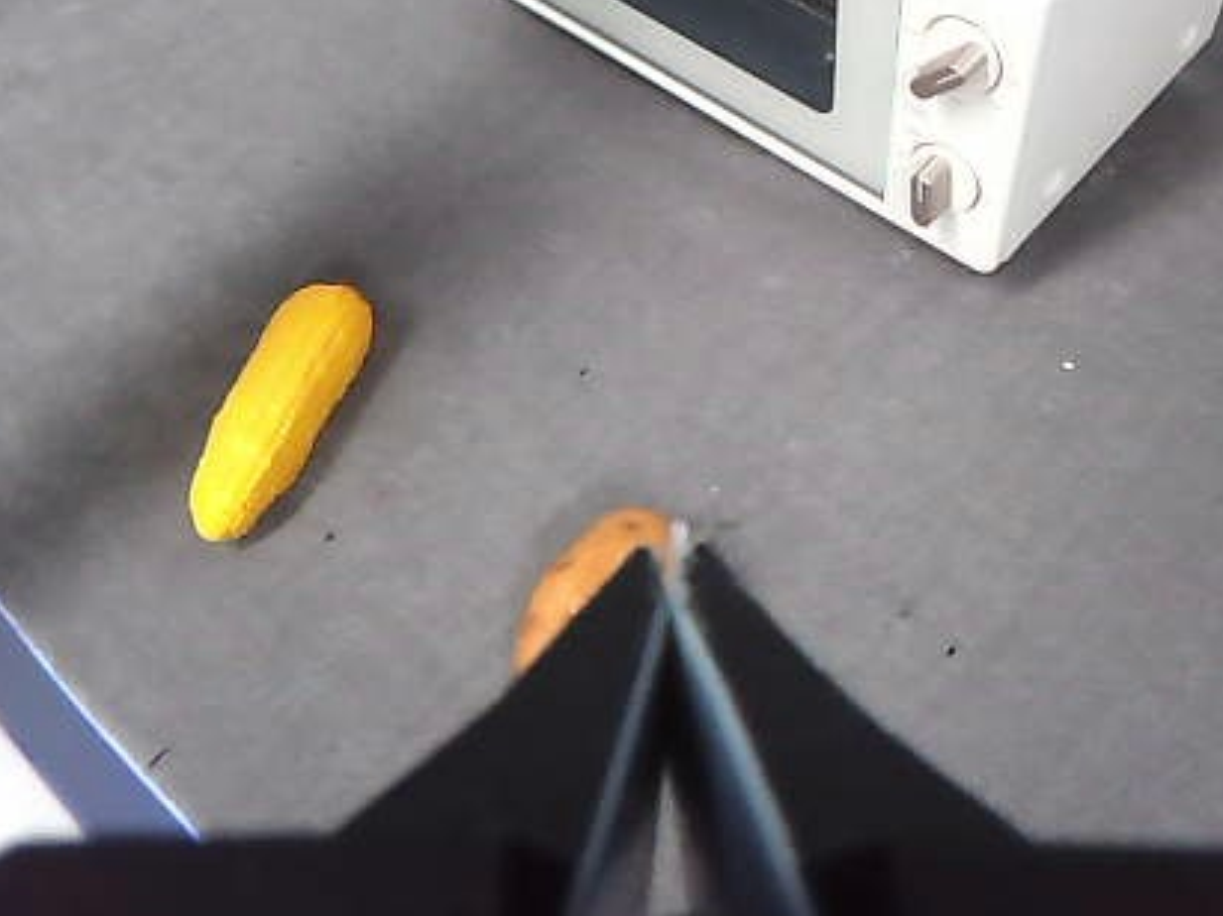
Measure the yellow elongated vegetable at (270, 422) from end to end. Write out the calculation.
True span ≈ 13.2 cm
Edge pixels: (204, 539), (349, 287)
Apparent span = √((349 − 204)² + (539 − 287)²) = 291 px
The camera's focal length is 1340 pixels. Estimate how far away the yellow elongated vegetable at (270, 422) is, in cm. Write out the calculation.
Depth = focal length × true span / apparent span = 1340 × 13.2 / 291 = 60.8 cm
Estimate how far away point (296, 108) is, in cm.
75.9
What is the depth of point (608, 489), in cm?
61.2
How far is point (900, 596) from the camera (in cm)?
57.4
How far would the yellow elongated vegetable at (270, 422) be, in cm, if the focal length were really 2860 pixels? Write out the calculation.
Depth = focal length × true span / apparent span = 2860 × 13.2 / 291 = 129.7 cm
